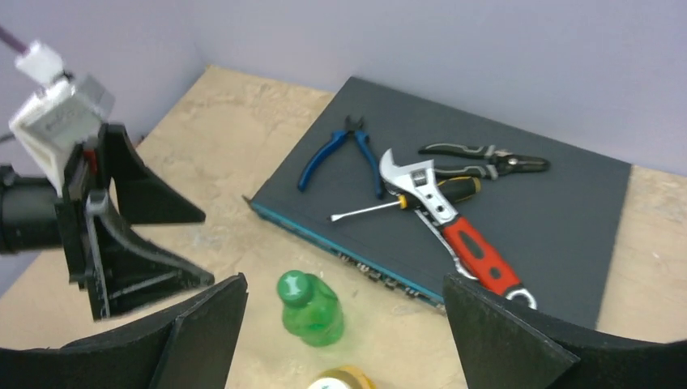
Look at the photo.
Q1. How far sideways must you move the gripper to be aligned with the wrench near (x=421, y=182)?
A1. 9.7 cm to the right, more or less.

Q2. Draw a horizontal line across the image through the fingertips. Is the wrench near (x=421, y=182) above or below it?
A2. In the image, the wrench near (x=421, y=182) is above the fingertips.

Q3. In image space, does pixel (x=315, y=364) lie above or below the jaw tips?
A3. In the photo, pixel (x=315, y=364) is below the jaw tips.

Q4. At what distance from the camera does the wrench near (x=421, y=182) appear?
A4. It's roughly 44.8 cm from the lens.

